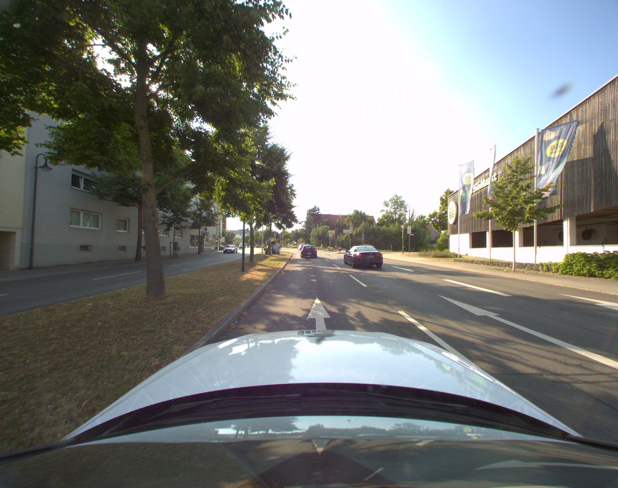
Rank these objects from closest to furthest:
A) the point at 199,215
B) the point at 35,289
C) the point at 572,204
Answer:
the point at 35,289 → the point at 572,204 → the point at 199,215

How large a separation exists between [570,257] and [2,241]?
2964 centimetres

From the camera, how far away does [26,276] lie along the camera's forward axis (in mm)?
11727

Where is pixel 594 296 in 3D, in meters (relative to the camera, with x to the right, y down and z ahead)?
(7.85, 1.47, 6.44)

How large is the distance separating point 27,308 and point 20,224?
41.0 feet

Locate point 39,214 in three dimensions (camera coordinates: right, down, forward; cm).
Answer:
(-1692, -172, 1430)

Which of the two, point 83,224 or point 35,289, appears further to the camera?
point 83,224

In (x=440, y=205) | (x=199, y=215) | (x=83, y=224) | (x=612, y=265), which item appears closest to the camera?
(x=612, y=265)

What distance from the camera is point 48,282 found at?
9748mm

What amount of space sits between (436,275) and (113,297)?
39.8ft

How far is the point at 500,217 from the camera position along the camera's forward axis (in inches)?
447

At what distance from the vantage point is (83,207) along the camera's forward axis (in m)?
17.2

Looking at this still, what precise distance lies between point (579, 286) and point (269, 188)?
446 inches

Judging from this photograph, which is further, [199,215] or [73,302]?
[199,215]

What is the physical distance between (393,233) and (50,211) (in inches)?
2096

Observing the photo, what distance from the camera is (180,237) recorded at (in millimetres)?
32515

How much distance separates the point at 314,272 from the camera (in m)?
12.5

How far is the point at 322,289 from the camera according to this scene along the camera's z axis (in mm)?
7710

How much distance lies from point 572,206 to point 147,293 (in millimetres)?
20021

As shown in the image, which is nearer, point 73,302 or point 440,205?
point 73,302

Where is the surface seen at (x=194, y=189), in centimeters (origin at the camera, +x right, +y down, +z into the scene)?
(-428, -190, 830)

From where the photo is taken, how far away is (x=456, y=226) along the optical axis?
98.9 feet

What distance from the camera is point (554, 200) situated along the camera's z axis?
13.8 m
